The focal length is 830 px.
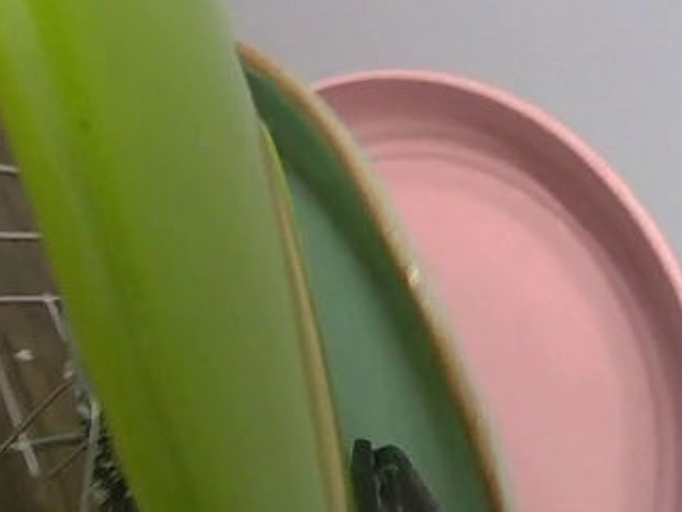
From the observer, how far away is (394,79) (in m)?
0.24

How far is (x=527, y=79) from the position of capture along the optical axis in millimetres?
447

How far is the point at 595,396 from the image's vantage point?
212mm

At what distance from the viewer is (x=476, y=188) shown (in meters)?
0.24

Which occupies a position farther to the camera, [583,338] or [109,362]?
[583,338]

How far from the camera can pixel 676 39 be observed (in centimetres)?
39.4

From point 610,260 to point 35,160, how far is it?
0.18 metres

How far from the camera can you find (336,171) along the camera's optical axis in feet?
0.43

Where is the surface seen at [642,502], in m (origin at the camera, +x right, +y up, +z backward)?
(0.069, -0.056, -0.197)

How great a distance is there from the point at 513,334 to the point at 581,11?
0.26 meters

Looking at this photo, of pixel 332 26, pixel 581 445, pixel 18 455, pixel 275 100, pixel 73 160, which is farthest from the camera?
pixel 332 26

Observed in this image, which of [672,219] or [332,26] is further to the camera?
[332,26]

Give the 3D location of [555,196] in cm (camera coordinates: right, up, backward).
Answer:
(5.6, 1.6, -21.8)

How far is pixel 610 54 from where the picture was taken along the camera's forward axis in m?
0.42

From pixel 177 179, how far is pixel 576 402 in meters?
0.18

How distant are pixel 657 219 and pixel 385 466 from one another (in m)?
0.36

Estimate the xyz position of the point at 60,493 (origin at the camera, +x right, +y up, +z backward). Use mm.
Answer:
(-100, -84, -296)

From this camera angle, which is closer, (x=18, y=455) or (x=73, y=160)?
(x=73, y=160)

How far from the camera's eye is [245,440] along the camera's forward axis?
0.196ft

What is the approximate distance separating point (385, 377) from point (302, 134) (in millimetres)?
41

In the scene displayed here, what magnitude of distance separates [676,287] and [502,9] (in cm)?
30.7

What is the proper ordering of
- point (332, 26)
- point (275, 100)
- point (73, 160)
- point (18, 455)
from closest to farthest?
point (73, 160), point (275, 100), point (18, 455), point (332, 26)

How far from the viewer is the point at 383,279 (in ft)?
0.42
